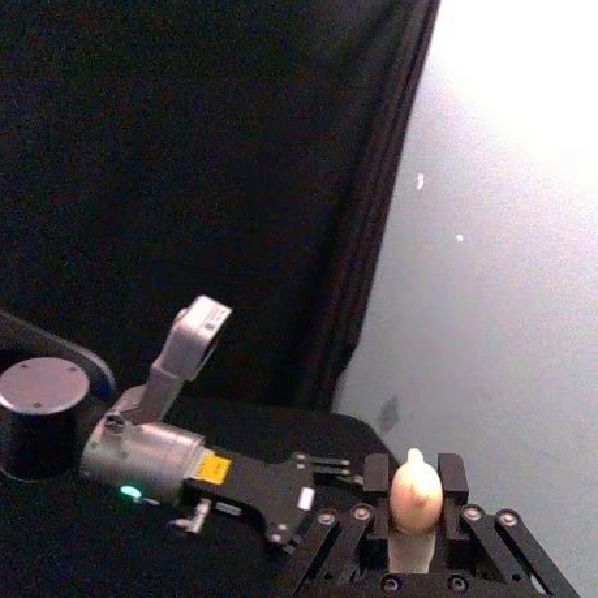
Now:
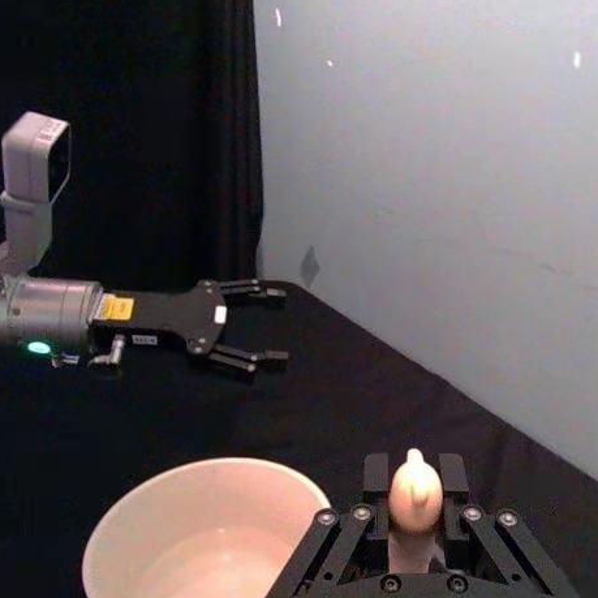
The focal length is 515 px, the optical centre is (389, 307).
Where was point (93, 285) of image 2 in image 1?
[199, 440]
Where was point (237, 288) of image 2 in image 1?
[328, 467]
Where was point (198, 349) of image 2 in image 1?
[276, 537]
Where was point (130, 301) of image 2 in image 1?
[226, 463]
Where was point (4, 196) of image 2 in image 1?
[156, 365]
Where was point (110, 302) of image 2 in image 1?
[207, 460]
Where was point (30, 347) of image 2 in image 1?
[123, 489]
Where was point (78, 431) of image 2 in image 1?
[132, 565]
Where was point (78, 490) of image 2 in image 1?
out of view
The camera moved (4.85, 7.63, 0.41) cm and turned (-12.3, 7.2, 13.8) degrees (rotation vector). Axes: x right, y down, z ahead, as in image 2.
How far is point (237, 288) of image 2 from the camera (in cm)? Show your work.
Same point in image 1: (328, 467)
Lens distortion: small
Without the rotation = (328, 467) rotated by (12.3, -7.2, -13.8) degrees = (292, 372)
Parallax in y = 372 - 288 = 84 px
Pixels from centre = 372 - 307 = 65 px
Depth = (focal length * move down - pixels from centre * move ahead) / parallax = (515 * 7.63 - 65 * 0.41) / 84 = (3929.45 - 26.65) / 84 = 3902.8 / 84 = 46.5 cm
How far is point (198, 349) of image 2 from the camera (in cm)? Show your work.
Same point in image 1: (276, 537)
Lens distortion: small
Without the rotation = (276, 537) rotated by (12.3, -7.2, -13.8) degrees = (261, 446)
Parallax in y = 446 - 349 = 97 px
Pixels from centre = 446 - 307 = 139 px
Depth = (focal length * move down - pixels from centre * move ahead) / parallax = (515 * 7.63 - 139 * 0.41) / 97 = (3929.45 - 56.99) / 97 = 3872.46 / 97 = 39.9 cm
